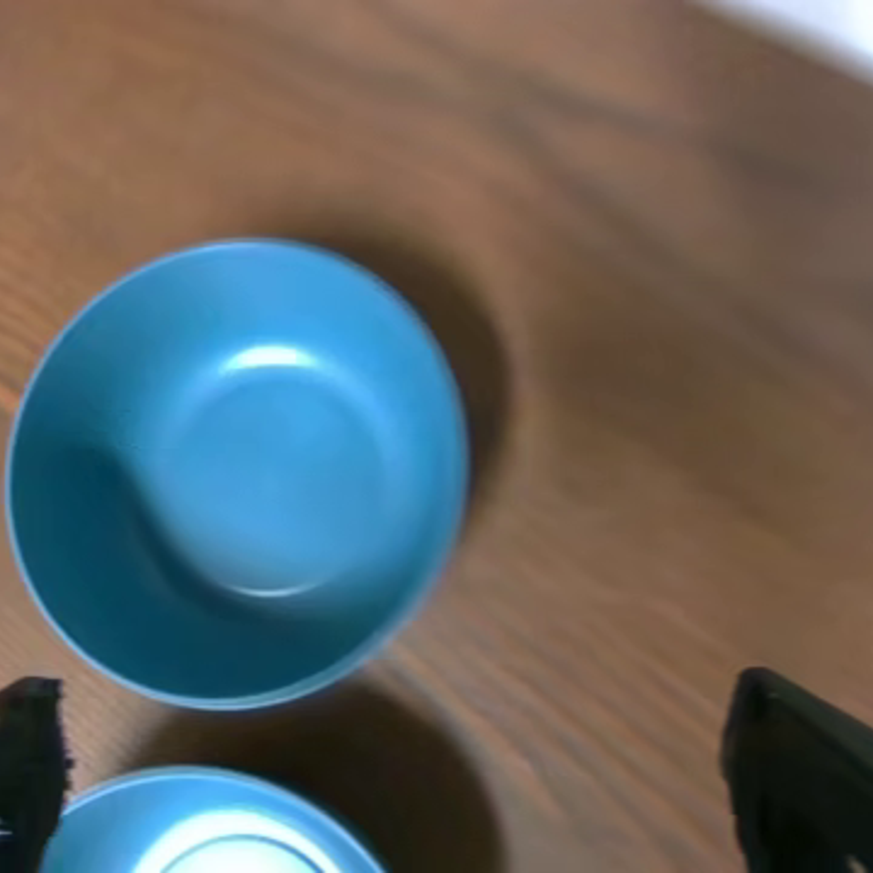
Please tell me the depth of the blue bowl at column 236, row 457 as seen from the camera. In centimetres, please.
Answer:
34.4 centimetres.
Figure out whether the blue bowl at column 236, row 457 lies left or right of the hand.
Answer:
Left.
